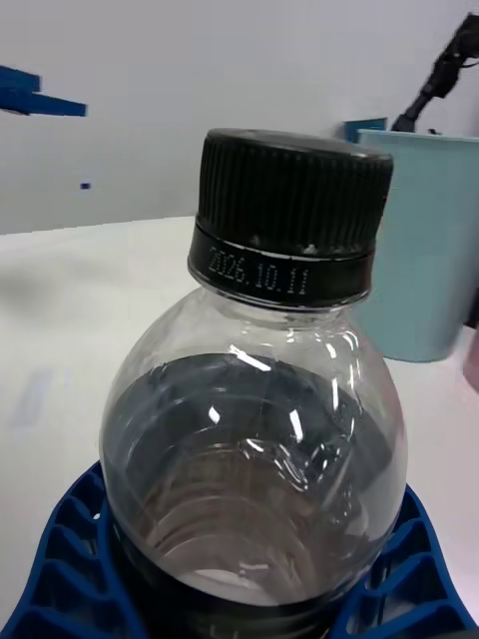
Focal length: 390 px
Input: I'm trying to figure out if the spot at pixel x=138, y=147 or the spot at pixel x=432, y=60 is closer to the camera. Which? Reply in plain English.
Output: The spot at pixel x=138, y=147, I think.
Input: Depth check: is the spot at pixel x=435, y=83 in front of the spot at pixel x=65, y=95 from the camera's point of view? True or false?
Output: true
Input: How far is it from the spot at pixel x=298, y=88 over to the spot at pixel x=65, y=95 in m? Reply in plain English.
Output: They're about 0.97 m apart.
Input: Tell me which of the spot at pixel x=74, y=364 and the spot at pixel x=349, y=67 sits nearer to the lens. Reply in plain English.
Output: I'd say the spot at pixel x=74, y=364.
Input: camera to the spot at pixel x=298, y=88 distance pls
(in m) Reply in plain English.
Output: About 1.65 m from the camera.
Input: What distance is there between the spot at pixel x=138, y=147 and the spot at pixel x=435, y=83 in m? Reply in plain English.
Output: It's about 0.92 m.
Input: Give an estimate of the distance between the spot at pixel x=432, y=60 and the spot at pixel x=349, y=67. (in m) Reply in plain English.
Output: About 0.70 m apart.
